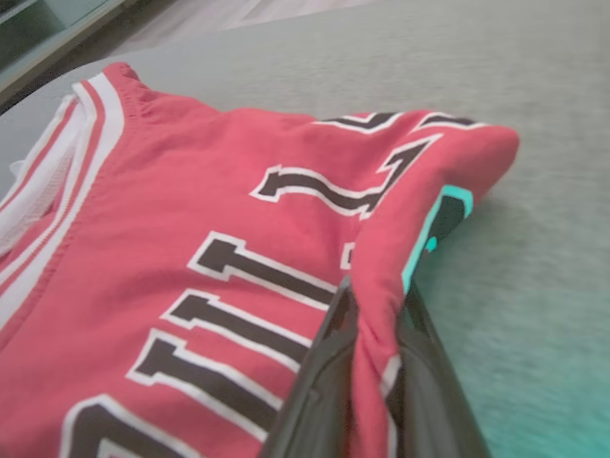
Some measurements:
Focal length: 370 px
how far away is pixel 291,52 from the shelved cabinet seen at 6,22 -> 2053 mm
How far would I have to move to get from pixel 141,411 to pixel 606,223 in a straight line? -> 130 mm
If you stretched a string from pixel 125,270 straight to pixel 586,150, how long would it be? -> 149 mm
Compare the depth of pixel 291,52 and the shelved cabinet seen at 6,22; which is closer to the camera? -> pixel 291,52
